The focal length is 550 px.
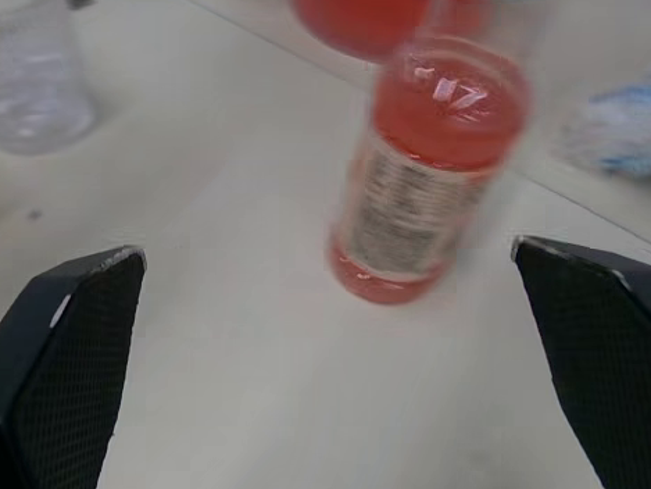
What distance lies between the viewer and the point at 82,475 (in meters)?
0.070

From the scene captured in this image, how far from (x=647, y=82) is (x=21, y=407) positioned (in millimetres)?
389

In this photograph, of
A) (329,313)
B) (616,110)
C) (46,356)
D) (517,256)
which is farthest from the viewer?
(616,110)

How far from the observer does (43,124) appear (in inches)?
11.99

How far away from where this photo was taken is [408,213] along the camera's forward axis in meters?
0.232

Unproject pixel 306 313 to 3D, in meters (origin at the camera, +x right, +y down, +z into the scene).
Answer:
(-0.010, 0.035, 0.279)

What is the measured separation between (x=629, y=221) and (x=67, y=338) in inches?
14.47

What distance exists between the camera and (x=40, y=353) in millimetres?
61

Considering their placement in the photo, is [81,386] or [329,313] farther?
[329,313]

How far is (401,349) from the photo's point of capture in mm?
276

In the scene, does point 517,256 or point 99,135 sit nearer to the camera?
point 517,256

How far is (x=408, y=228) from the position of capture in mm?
239

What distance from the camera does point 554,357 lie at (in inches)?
3.75

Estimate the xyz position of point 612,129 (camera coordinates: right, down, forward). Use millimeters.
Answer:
(178, -71, 348)

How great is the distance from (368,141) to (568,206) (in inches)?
7.39

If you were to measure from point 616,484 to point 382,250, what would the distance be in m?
0.179

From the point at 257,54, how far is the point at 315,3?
5.7cm

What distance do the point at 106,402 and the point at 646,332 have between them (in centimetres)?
7.4

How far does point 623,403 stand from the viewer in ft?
0.250

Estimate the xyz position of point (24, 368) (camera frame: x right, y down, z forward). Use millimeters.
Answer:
(-34, 14, 59)

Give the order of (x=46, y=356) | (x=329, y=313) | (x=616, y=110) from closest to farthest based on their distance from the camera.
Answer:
(x=46, y=356)
(x=329, y=313)
(x=616, y=110)

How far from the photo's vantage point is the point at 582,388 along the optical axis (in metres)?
0.086

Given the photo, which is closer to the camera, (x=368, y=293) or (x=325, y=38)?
(x=368, y=293)
